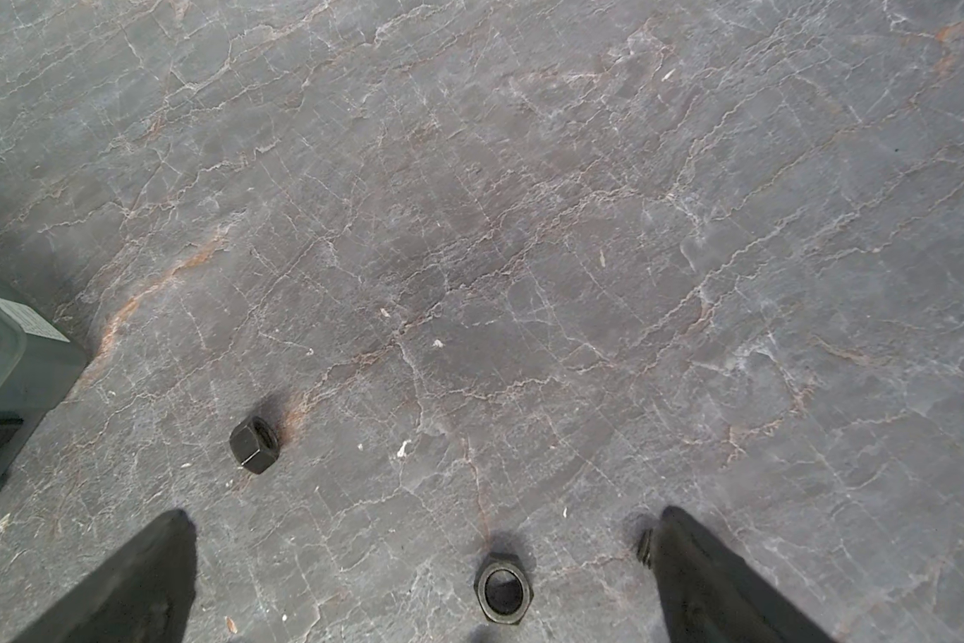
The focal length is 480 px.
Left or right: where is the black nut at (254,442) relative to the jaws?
left
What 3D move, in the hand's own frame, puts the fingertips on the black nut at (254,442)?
7.1 cm to the left, then 6.5 cm down, then 9.1 cm forward
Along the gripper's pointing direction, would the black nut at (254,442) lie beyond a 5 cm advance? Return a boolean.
true
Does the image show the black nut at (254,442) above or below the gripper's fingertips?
above
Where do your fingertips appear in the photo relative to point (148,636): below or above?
above
